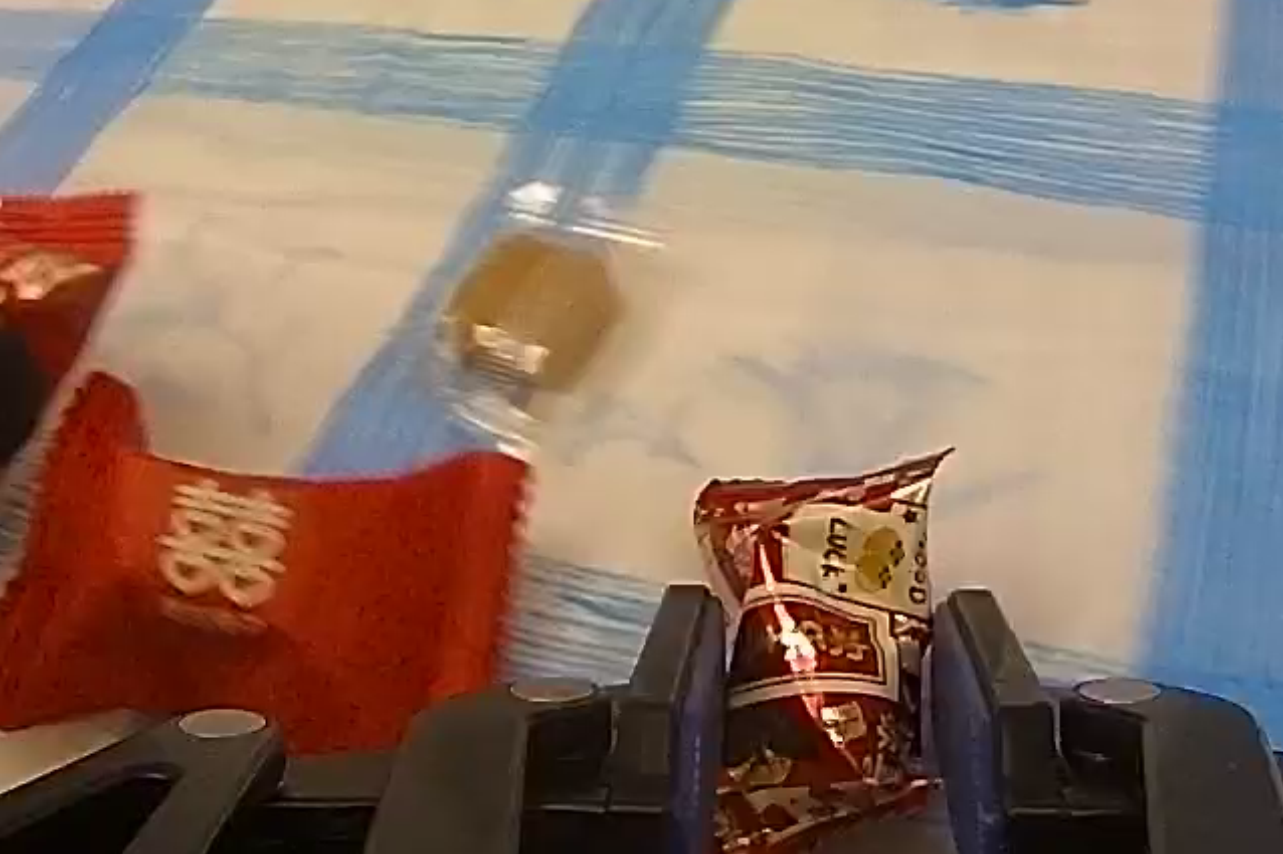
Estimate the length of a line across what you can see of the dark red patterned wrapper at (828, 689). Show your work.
Physical size ≈ 3.5 cm
Opposite edges: (818, 479), (836, 824)
Size in the image = √((836 − 818)² + (824 − 479)²) = 345 px
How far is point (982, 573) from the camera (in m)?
0.189
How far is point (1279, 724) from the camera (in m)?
0.168
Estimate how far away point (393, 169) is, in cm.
26.0
